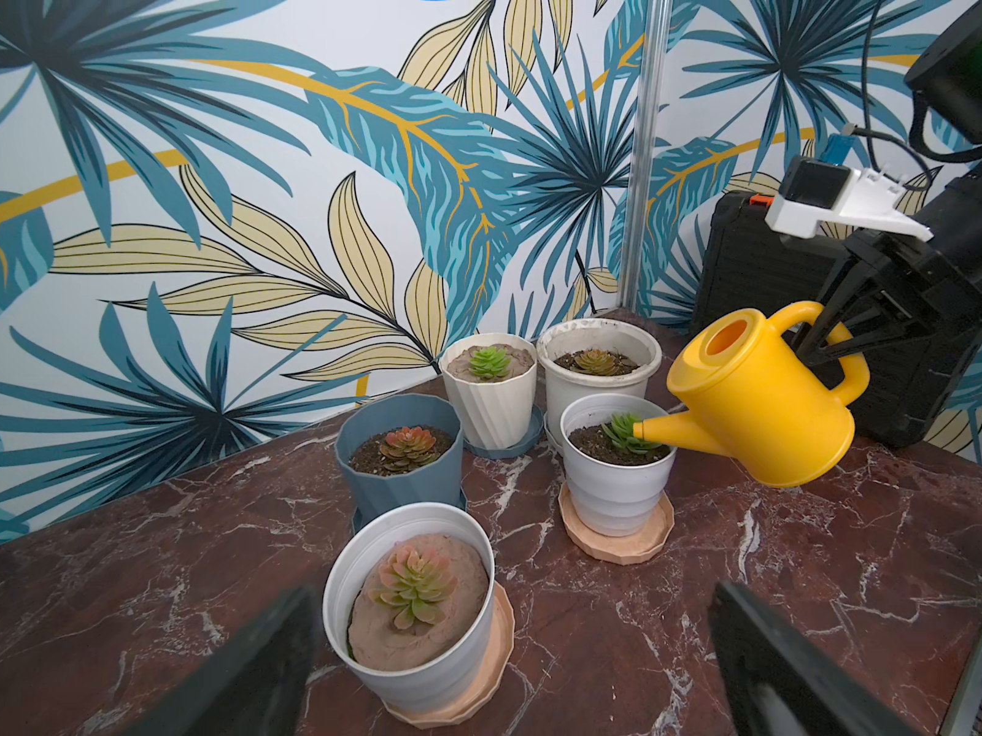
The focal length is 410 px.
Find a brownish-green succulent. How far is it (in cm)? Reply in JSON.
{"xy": [593, 361], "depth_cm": 58.3}
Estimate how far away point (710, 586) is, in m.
0.43
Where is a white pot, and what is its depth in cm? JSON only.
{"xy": [421, 688], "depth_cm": 28.4}
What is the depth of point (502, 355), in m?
0.59
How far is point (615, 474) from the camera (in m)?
0.41
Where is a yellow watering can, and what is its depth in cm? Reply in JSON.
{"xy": [765, 415], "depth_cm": 32.9}
